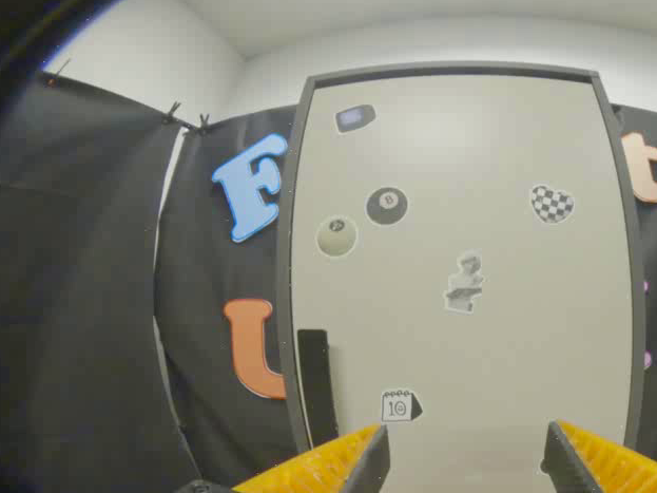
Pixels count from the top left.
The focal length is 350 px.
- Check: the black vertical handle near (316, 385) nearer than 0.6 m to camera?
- yes
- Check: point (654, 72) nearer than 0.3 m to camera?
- no
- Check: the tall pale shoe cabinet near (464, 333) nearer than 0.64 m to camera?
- yes
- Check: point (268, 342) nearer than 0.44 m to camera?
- no
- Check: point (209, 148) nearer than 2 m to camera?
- yes
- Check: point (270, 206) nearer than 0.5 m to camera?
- no
